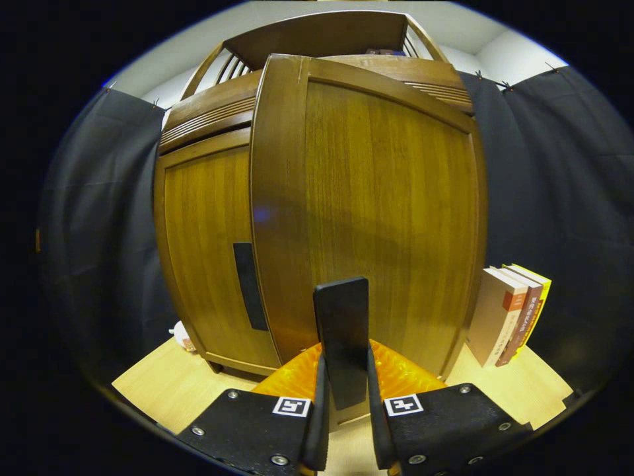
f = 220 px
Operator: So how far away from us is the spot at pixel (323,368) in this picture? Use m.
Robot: Approximately 0.10 metres.
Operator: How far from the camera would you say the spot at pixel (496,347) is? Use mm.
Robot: It's 314 millimetres away.
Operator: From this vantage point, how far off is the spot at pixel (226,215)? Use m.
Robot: Its depth is about 0.32 metres.
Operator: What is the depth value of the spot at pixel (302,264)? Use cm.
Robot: Somewhere near 16 centimetres.
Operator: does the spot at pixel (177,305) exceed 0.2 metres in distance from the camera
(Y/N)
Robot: Y
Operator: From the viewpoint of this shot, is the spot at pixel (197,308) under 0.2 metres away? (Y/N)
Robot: N
